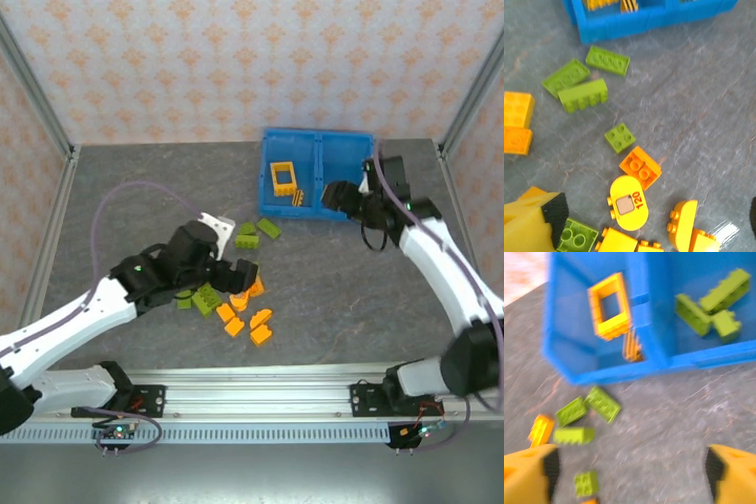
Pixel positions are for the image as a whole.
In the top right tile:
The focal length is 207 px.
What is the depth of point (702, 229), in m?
0.284
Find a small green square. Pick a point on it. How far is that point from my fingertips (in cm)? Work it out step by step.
Where the fingertips would meet: pixel (658, 202), depth ≈ 9.4 cm
Small green square: pixel (620, 137), depth ≈ 28.3 cm
Ahead = object depth - fingertip depth = 28.3 - 9.4 = 18.9 cm
Right of the fingertips ≈ -5.0 cm
Down from the fingertips ≈ -1.9 cm
Distance = √(ahead² + right² + down²) = √(18.9² + (-5.0)² + (-1.9)²) = 19.6 cm
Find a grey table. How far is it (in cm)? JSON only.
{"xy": [743, 105], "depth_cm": 37.2}
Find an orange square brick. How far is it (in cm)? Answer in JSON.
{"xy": [640, 167], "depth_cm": 27.0}
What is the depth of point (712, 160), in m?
0.321
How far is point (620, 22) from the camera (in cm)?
31.0
